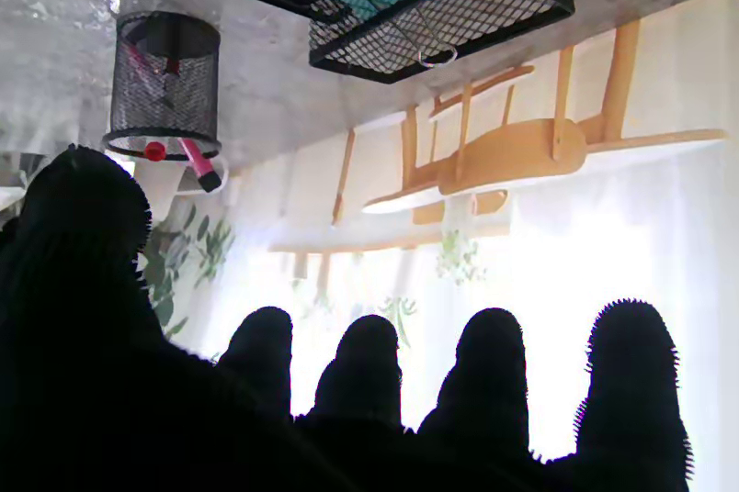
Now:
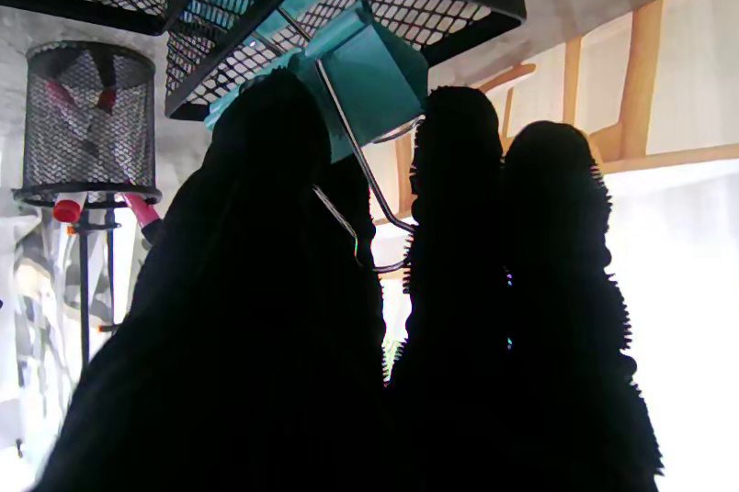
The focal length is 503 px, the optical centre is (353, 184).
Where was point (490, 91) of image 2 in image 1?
[492, 87]
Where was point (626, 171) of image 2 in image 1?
[605, 151]
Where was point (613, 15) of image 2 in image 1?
[601, 30]
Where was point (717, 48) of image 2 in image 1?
[679, 59]
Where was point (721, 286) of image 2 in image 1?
[673, 235]
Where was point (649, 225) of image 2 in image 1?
[621, 192]
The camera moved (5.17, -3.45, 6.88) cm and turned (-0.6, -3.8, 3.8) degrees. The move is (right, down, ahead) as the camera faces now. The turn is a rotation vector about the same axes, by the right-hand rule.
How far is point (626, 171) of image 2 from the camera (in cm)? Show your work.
Same point in image 1: (605, 151)
Lens distortion: small
Without the rotation = (605, 151) rotated by (0.6, 3.8, -3.8) degrees = (645, 126)
Disparity in y = 126 - 171 = -45 px
Pixels from centre = 126 - 184 = -58 px
Depth = (focal length * move down - pixels from centre * move ahead) / disparity = (503 * (-3.45) - (-58) * 6.88) / (-45) = (-1735.35 - (-399.04)) / (-45) = -1336.31 / (-45) = 29.7 cm
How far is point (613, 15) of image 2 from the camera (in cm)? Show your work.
Same point in image 1: (601, 30)
Lens distortion: small
Without the rotation = (601, 30) rotated by (0.6, 3.8, -3.8) degrees = (633, 1)
Disparity in x = 633 - 613 = 20 px
Pixels from centre = 633 - 353 = 280 px
Depth = (focal length * move right - pixels from centre * move ahead) / disparity = (503 * 5.17 - 280 * 6.88) / 20 = (2600.51 - 1926.4) / 20 = 674.11 / 20 = 33.7 cm
